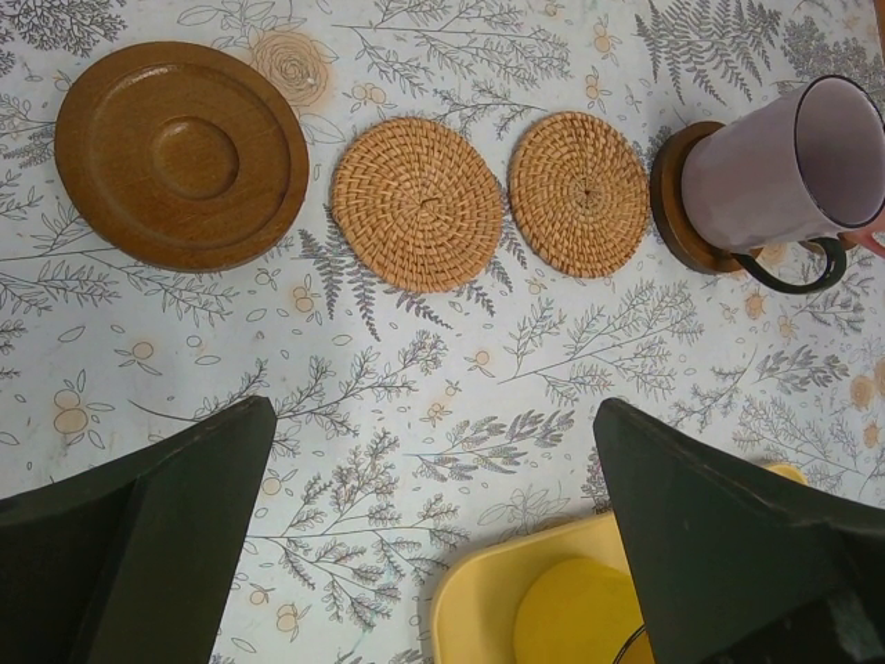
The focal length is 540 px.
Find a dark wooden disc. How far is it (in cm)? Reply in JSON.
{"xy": [180, 152], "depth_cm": 25.4}
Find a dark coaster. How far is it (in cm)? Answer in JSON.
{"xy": [674, 208], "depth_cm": 36.4}
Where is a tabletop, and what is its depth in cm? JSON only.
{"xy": [415, 415], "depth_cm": 30.0}
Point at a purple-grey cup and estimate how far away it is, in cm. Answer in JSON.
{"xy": [775, 166], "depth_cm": 29.9}
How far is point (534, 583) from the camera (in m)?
0.318
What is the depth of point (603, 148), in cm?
35.1
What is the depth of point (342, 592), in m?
0.280
